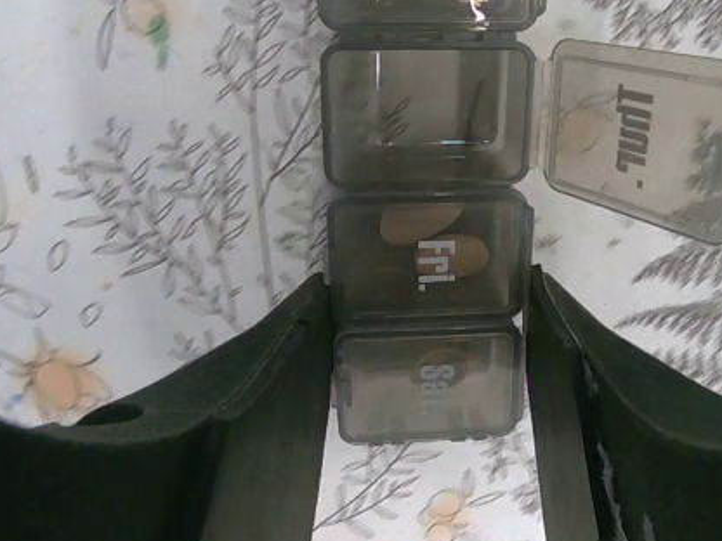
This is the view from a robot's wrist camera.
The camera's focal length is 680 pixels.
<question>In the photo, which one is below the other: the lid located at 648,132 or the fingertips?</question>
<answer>In the photo, the fingertips are below the lid located at 648,132.</answer>
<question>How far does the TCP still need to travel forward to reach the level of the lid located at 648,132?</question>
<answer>Close to 1.4 cm.</answer>
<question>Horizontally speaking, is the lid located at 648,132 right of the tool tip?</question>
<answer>yes</answer>
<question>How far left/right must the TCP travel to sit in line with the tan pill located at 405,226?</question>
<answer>Close to 0.5 cm to the left.</answer>
